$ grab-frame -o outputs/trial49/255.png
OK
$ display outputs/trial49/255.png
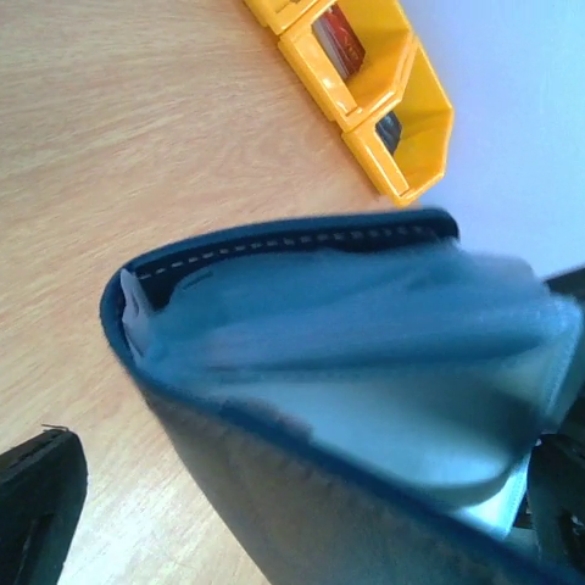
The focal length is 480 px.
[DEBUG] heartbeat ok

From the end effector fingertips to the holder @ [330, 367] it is 1.3 inches.
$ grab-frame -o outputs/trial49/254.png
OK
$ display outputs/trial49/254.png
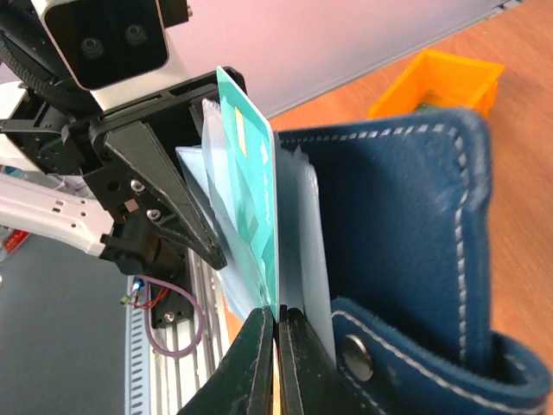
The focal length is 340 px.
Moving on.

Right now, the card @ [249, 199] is 1.5 inches from the gripper tips.
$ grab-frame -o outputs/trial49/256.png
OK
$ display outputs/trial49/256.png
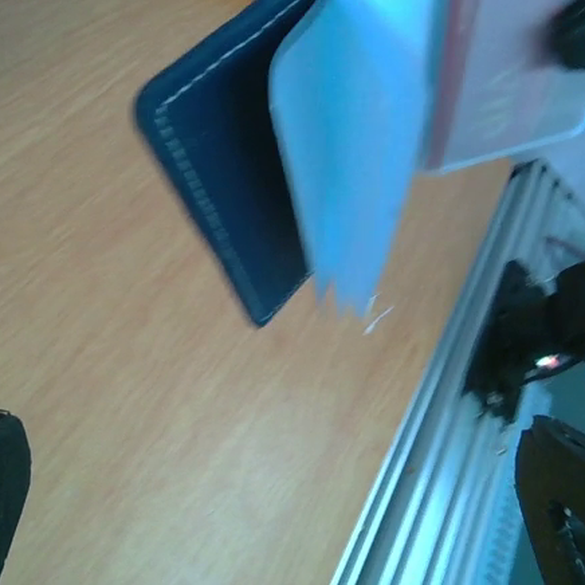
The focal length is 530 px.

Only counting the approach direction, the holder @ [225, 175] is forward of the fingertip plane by 1.1 inches.
